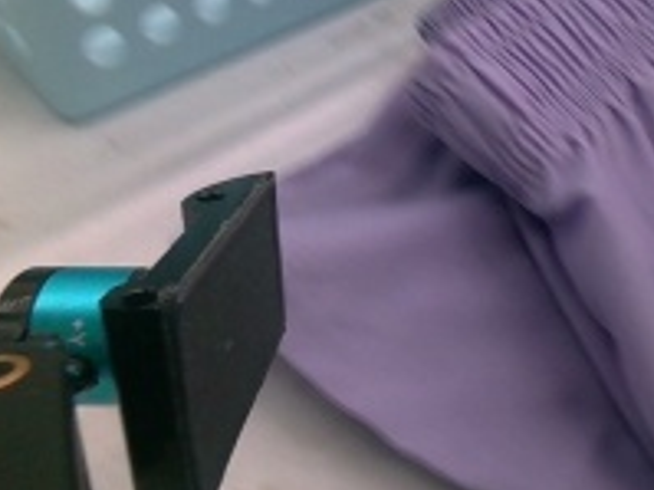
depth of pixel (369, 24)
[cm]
22.8 cm
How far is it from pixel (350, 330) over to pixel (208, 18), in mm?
113 mm
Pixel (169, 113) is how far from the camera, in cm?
20.1 cm
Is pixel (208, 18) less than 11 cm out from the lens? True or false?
False
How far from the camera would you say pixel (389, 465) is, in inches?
5.6 in
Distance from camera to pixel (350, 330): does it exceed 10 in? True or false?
False
